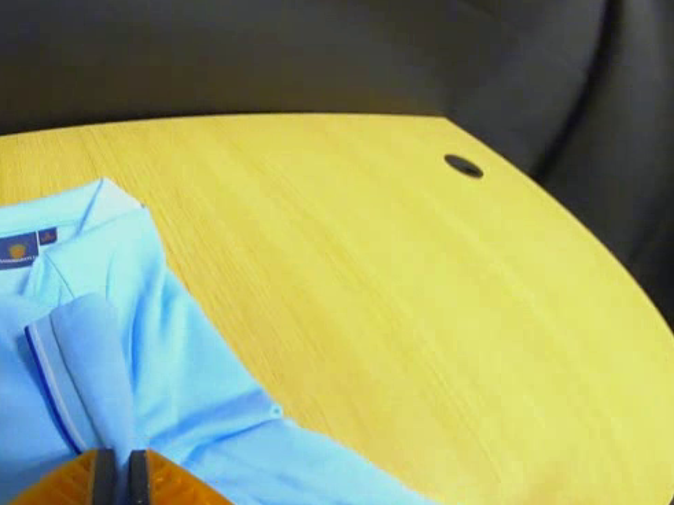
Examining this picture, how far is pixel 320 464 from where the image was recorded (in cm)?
17.9

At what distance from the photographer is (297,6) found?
333 millimetres

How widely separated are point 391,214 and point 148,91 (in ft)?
0.788

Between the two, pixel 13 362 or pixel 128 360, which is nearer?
pixel 13 362

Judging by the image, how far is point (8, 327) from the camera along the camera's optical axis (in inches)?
6.42

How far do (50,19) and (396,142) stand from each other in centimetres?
38.9

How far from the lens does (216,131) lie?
0.392 metres

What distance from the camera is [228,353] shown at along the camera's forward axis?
214 millimetres

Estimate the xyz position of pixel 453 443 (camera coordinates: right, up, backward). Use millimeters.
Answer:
(78, -114, -224)

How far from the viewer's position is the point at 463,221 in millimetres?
417

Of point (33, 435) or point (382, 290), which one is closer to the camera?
point (33, 435)

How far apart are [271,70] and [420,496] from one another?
1.291 feet

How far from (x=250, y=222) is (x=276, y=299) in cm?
7.7

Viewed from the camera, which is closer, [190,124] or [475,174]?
[190,124]

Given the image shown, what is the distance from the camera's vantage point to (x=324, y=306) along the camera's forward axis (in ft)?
0.882

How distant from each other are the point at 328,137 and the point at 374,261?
19.5cm

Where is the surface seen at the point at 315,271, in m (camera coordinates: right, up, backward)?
(-0.014, -0.014, -0.291)

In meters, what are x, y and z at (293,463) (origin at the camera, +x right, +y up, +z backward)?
(-0.010, -0.104, -0.175)

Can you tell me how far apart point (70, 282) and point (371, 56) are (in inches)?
15.89

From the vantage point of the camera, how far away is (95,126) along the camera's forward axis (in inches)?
13.34

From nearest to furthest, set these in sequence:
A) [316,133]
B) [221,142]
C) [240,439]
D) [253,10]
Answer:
[240,439]
[253,10]
[221,142]
[316,133]

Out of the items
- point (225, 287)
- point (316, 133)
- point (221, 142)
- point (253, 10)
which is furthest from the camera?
point (316, 133)

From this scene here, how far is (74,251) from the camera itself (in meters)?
0.218
